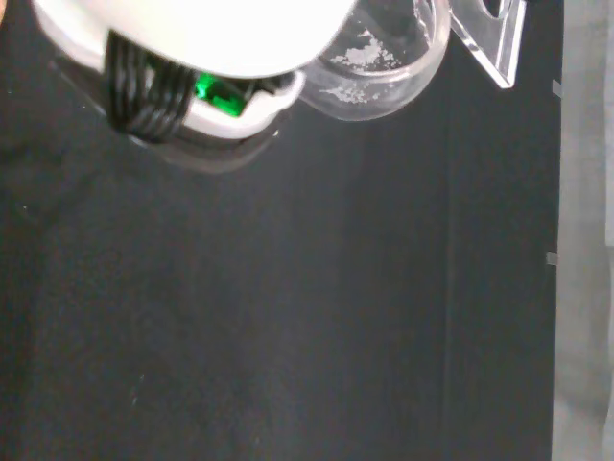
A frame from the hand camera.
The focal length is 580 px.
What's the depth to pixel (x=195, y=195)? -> 14.0 in.
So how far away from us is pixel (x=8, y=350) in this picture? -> 10.9 in.
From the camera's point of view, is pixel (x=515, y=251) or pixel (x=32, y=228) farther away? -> Pixel (x=515, y=251).
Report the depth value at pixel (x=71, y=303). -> 11.8 in.
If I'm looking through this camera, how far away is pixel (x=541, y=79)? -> 30.6 in.
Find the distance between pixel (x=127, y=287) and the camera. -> 12.7 in.
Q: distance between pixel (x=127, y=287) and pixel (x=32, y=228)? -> 2.3 in.
